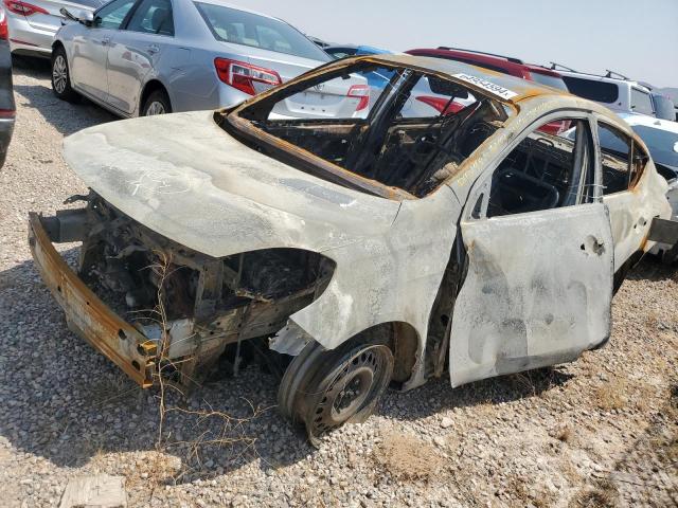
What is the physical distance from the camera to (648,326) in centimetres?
514

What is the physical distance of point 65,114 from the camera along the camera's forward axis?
24.1 feet

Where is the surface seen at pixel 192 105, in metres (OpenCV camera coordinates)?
(-1.34, -1.36, 5.41)

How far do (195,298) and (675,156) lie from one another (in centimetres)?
543

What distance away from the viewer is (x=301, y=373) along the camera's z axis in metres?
2.60

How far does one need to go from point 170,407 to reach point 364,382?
941mm

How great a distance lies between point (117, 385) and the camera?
290cm

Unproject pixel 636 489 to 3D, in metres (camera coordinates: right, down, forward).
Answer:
(1.55, 1.23, 3.11)

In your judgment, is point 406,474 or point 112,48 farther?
point 112,48

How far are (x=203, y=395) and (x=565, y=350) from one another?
203 centimetres

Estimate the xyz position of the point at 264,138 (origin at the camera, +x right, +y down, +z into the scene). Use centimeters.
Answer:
(-42, -66, 337)

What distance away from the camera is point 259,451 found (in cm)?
273

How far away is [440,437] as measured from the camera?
3.12 m

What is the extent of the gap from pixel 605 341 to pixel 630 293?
2.46 meters

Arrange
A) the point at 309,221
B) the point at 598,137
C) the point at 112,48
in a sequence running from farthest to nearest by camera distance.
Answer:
the point at 112,48 → the point at 598,137 → the point at 309,221

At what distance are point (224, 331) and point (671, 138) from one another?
5.77 metres

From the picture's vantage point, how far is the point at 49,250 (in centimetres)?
285

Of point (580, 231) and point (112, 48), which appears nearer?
point (580, 231)

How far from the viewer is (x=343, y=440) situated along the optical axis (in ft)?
9.50

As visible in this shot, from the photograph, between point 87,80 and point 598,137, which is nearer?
point 598,137

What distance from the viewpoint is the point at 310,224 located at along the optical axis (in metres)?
2.45

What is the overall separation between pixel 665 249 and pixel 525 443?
13.2 ft

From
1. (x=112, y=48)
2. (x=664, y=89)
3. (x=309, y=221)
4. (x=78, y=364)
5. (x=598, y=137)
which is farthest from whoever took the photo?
(x=664, y=89)
